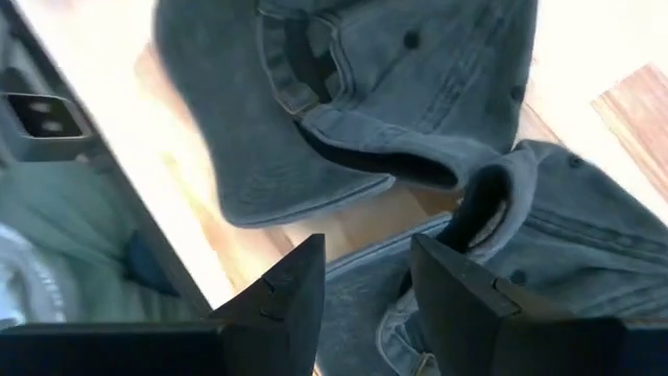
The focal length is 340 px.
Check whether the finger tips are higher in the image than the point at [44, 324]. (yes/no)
Yes.

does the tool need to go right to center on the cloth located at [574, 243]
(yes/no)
Yes.

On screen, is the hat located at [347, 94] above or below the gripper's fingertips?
The hat located at [347, 94] appears above the gripper's fingertips in the picture.

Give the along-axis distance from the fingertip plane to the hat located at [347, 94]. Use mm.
107 millimetres ahead.

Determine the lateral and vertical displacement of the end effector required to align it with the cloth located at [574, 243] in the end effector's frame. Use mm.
It's 110 millimetres to the right and 32 millimetres down.

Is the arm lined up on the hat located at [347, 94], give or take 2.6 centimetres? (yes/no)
No.

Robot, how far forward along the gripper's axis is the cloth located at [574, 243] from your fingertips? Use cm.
About 5.6 centimetres, forward only.

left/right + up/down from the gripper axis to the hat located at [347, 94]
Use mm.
The in-plane displacement from the gripper axis to the hat located at [347, 94] amounts to 7 millimetres to the left and 37 millimetres up.

